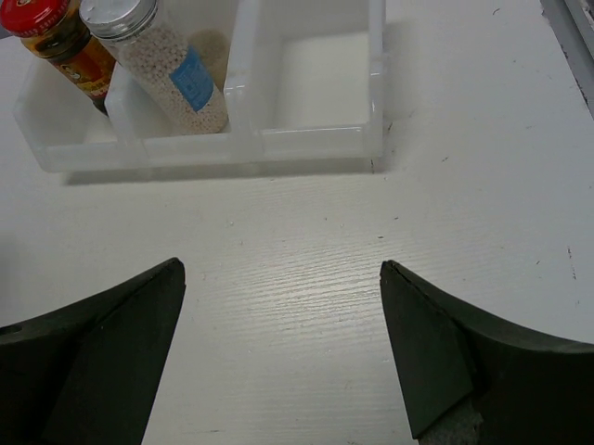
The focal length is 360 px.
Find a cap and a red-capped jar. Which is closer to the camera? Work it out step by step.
Cap: pixel (112, 19), depth ≈ 25.7 cm
Red-capped jar: pixel (50, 28), depth ≈ 31.4 cm
Compare the depths: 25.7 < 31.4
Answer: cap
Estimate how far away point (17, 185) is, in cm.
43.4
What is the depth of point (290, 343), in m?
0.30
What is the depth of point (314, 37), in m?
0.40
